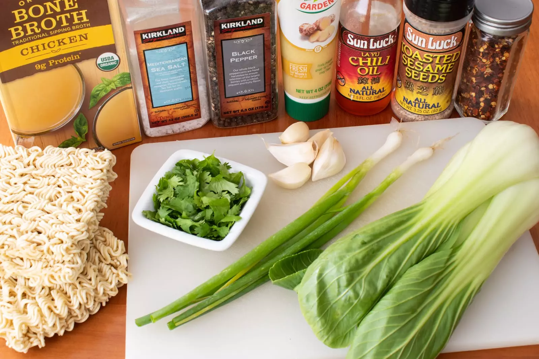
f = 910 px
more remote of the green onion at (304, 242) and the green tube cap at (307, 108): The green tube cap.
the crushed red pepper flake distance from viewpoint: 73 cm.
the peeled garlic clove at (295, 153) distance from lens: 72 cm.
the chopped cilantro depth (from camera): 66 cm.
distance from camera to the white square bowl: 65 cm.
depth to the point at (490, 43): 71 cm.
